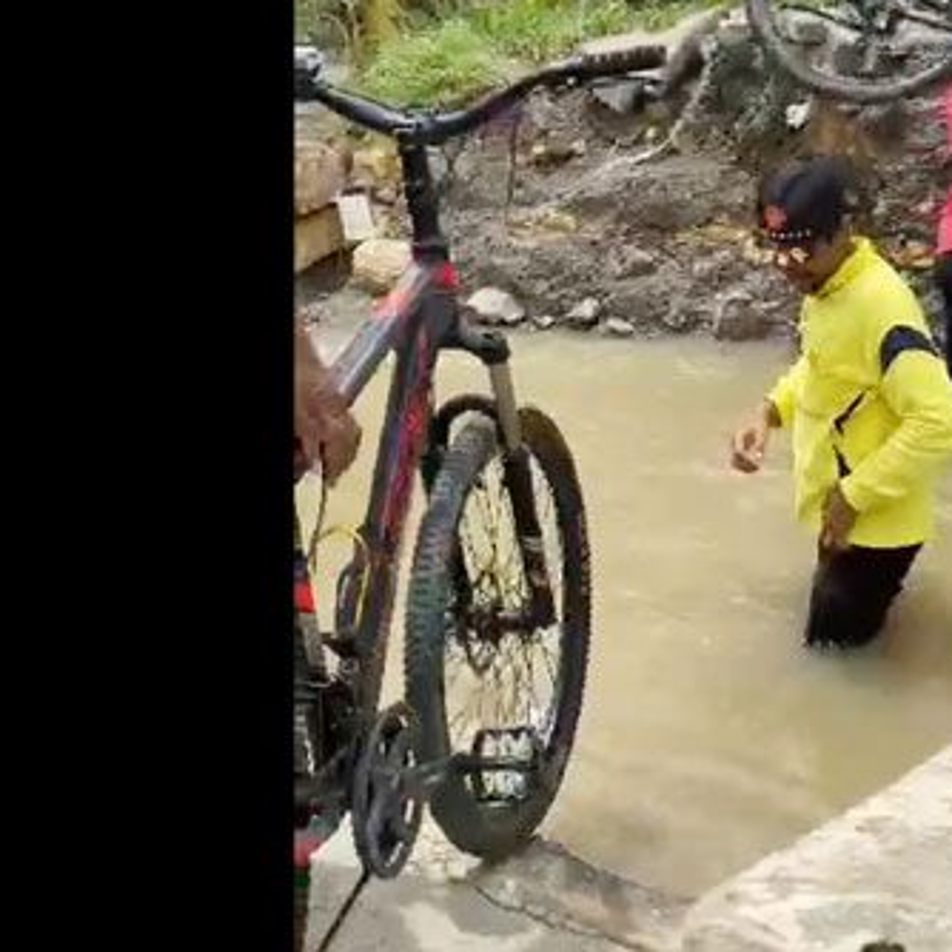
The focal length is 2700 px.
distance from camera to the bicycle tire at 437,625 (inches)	176.9
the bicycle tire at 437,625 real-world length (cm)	78.0
